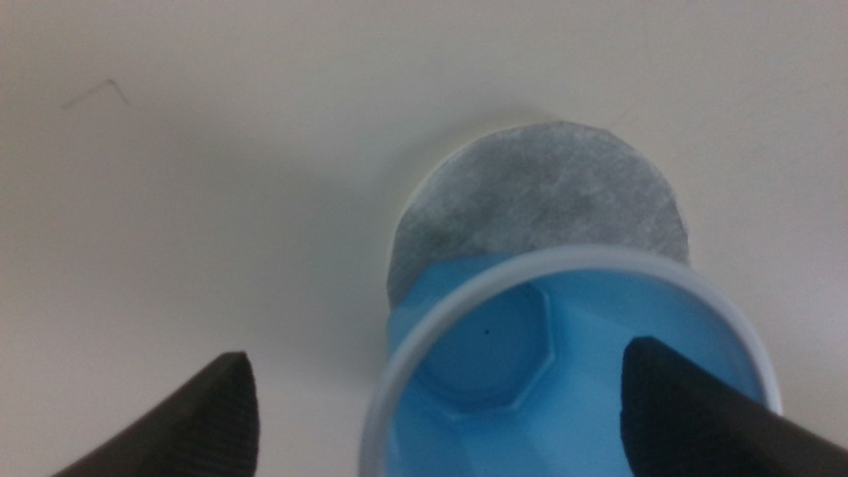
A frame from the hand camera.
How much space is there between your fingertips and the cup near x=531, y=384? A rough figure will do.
8 centimetres

